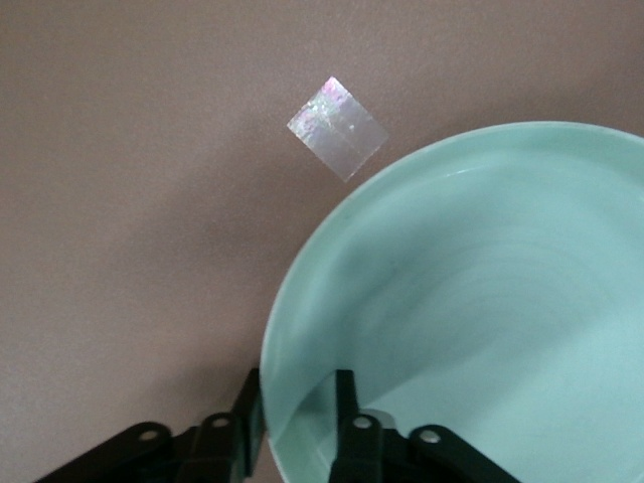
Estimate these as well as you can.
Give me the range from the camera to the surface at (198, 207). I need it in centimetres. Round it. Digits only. 14
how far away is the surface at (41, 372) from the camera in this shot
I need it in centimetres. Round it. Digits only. 16
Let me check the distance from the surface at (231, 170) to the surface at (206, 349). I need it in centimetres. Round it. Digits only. 7
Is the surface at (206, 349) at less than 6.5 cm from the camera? No
